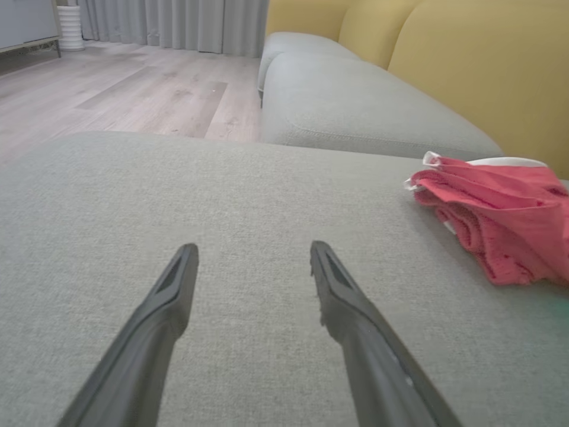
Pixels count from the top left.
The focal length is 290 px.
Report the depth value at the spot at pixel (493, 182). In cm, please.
27.9 cm

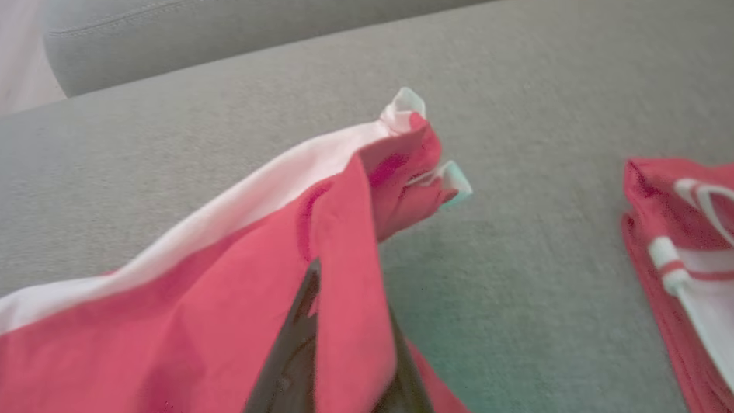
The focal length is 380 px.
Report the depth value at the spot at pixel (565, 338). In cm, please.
14.7 cm

